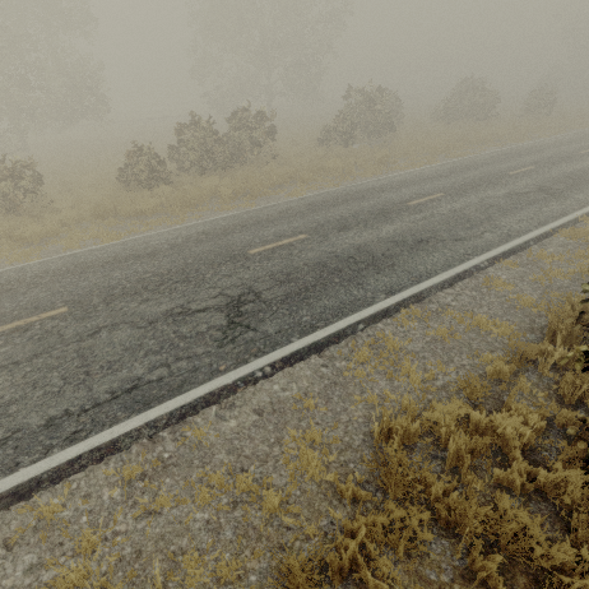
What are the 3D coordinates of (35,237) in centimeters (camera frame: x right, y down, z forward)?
(-793, -174, 1215)

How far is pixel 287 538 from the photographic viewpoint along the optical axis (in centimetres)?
397

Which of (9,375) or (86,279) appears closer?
(9,375)

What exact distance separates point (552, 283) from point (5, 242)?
559 inches

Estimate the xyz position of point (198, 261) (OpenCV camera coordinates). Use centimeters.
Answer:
(-225, -76, 940)

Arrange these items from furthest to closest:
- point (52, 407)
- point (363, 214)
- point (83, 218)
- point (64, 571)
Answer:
1. point (83, 218)
2. point (363, 214)
3. point (52, 407)
4. point (64, 571)

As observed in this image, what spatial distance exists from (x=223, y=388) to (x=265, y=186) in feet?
40.7

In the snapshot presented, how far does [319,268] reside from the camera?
8.89 m

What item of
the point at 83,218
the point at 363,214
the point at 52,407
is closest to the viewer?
the point at 52,407

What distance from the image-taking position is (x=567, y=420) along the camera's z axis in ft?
16.7

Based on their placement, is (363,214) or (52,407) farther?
(363,214)

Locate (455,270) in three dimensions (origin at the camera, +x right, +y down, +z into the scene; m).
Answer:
(3.40, -0.50, 8.75)

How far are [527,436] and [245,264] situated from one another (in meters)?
6.26

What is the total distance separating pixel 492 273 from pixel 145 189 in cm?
1250

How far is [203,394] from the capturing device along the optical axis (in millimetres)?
5598

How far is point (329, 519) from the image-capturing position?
4.13 m

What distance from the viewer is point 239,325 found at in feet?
23.0

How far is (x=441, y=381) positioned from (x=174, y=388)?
3792 mm

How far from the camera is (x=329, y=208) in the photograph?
1287 centimetres

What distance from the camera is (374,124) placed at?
83.1 ft

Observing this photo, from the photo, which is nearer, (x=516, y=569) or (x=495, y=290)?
(x=516, y=569)

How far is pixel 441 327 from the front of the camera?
7150 mm
